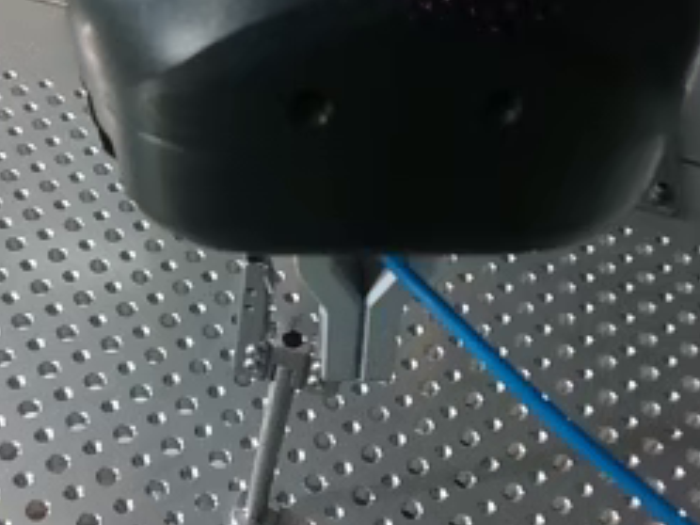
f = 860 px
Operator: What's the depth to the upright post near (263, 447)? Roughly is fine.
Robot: 28 cm
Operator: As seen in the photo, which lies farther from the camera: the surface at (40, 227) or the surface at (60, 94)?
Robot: the surface at (60, 94)
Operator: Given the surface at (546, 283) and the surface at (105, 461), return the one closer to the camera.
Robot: the surface at (105, 461)
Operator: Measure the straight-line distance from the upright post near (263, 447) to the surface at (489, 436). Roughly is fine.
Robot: 13 cm
